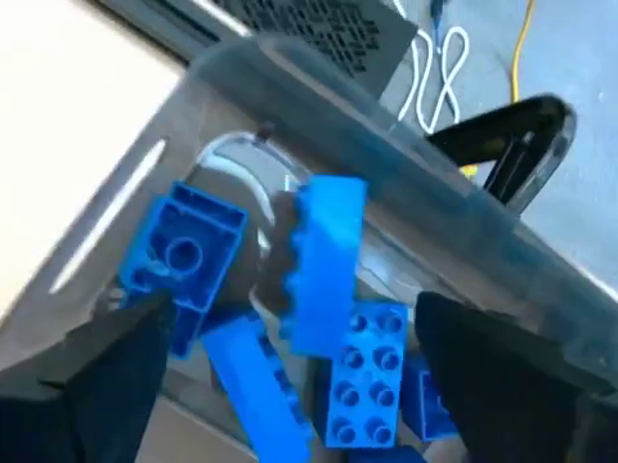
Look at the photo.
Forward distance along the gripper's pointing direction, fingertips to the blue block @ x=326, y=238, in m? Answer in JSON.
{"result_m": 0.049}
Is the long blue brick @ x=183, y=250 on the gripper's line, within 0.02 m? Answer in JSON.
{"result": false}
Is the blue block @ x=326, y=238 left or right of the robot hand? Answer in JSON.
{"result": "right"}
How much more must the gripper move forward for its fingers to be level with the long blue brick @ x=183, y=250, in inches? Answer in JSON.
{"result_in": 1.5}
